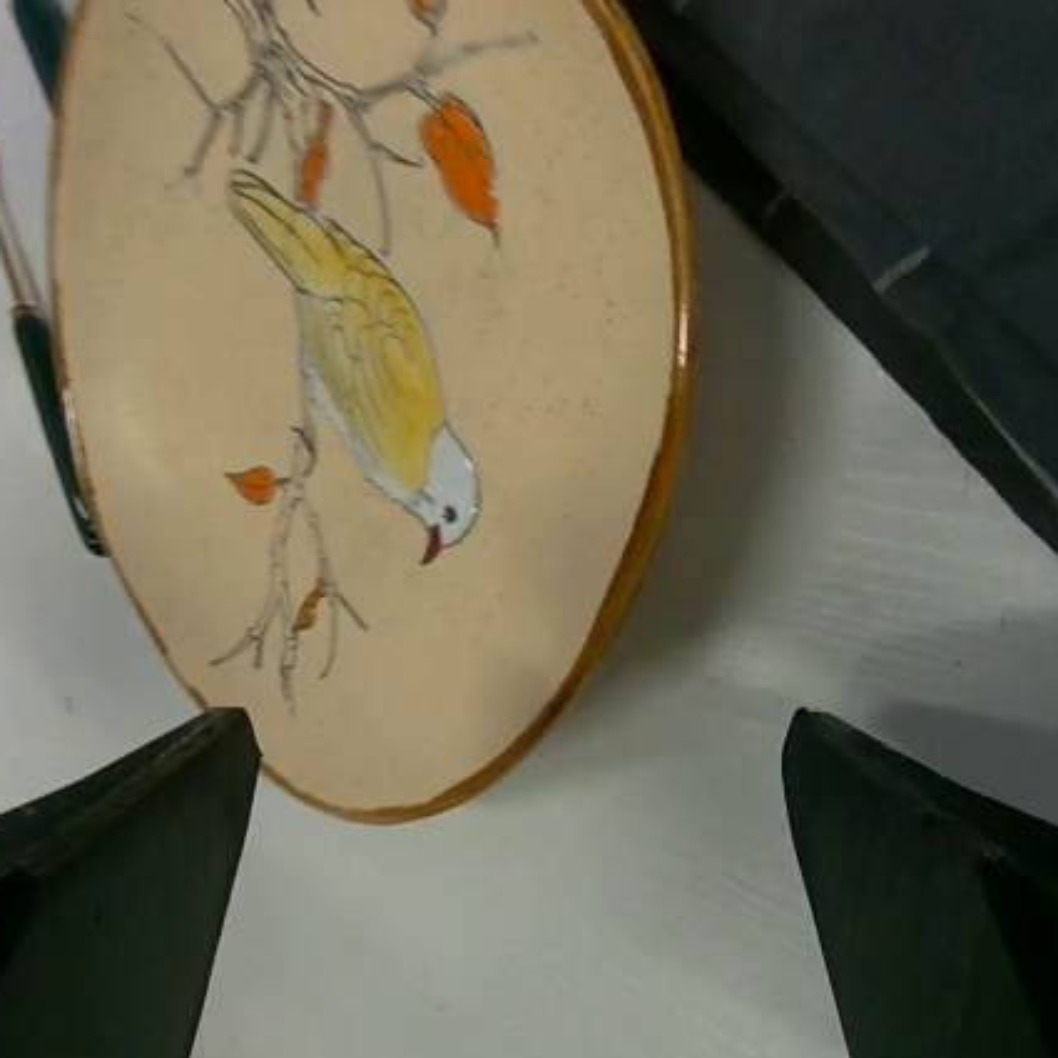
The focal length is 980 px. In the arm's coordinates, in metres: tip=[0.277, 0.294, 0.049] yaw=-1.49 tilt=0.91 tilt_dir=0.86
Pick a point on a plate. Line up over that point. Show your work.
Plate: pixel (369, 237)
Where the gripper would land: (672, 663)
Offset right in the picture ≈ -0.068 m
Offset up in the picture ≈ 0.078 m
Picture right, in the arm's axes = (cos(yaw), sin(yaw)) = (cos(-1.49), sin(-1.49)) = (0.081, -0.997)
Picture up, in the arm's axes = (-sin(yaw), cos(yaw)) = (0.997, 0.081)
Move = offset right · picture right + offset up · picture up = -0.068 · (0.081, -0.997) + 0.078 · (0.997, 0.081) = (0.072, 0.074) m
Goal = tip + move = (0.277, 0.294) + (0.072, 0.074) = (0.349, 0.368) m
Length of the move = √(0.072² + 0.074²) = 0.103 m
Lined up before moving (within 0.02 m)? 0.103 ≥ 0.02, so no
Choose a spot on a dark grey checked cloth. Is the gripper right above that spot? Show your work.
Dark grey checked cloth: pixel (1051, 200)
Where the gripper would land: (672, 663)
Offset right in the picture ≈ 0.057 m
Offset up in the picture ≈ 0.074 m
Picture right, in the arm's axes = (cos(yaw), sin(yaw)) = (cos(-1.49), sin(-1.49)) = (0.081, -0.997)
Picture up, in the arm's axes = (-sin(yaw), cos(yaw)) = (0.997, 0.081)
Move = offset right · picture right + offset up · picture up = 0.057 · (0.081, -0.997) + 0.074 · (0.997, 0.081) = (0.078, -0.051) m
Goal = tip + move = (0.277, 0.294) + (0.078, -0.051) = (0.355, 0.243) m
Length of the move = √(0.078² + (-0.051)²) = 0.093 m
Lined up (within 0.02 m)? 0.093 ≥ 0.02, so no
